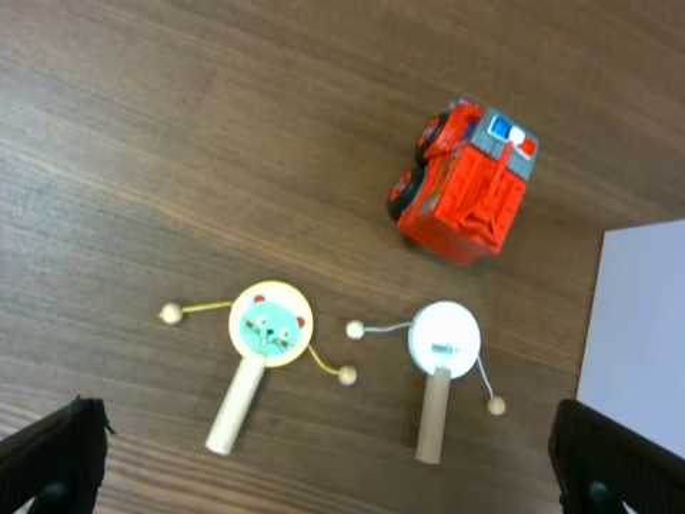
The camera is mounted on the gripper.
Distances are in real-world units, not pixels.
straight-line distance the spot at (343, 446) to the spot at (377, 90) ... 234 millimeters
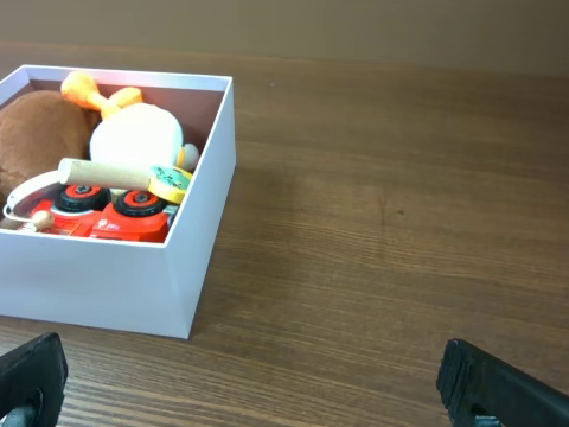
straight-line distance the spot at (174, 106) to the spot at (186, 176) ... 95 millimeters
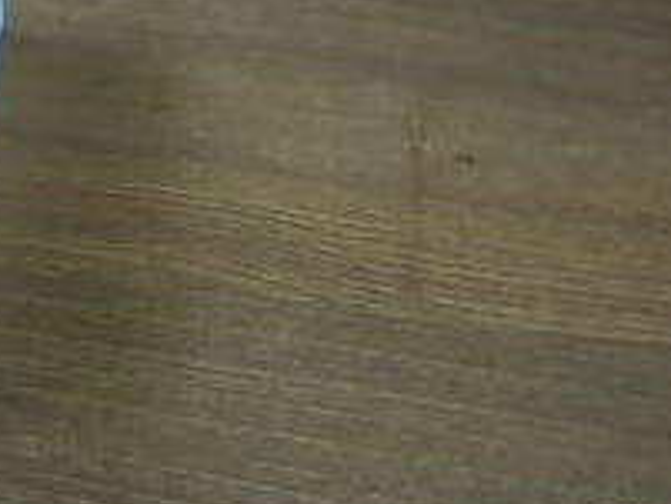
straight-line distance the spot at (295, 111) to the spot at (482, 148) ... 60 millimeters
